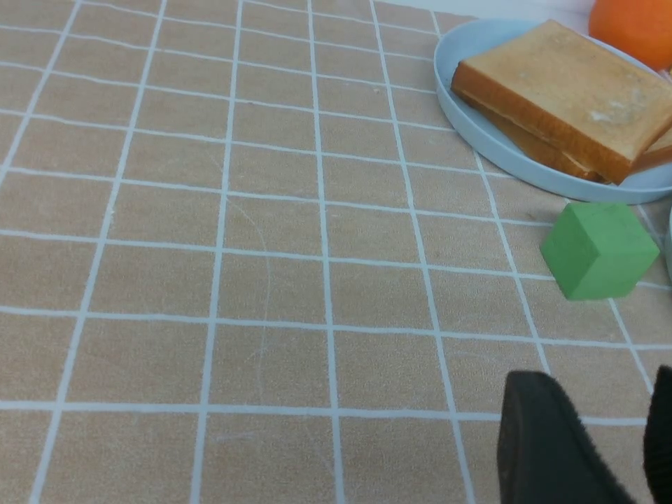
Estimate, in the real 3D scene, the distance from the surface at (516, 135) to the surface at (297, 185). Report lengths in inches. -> 5.7 inches
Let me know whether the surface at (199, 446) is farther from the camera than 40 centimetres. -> No
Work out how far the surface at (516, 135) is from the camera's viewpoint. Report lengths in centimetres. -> 37.7 centimetres
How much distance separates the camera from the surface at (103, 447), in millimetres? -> 206 millimetres
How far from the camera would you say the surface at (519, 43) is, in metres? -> 0.405 metres
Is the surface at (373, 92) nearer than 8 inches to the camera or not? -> No
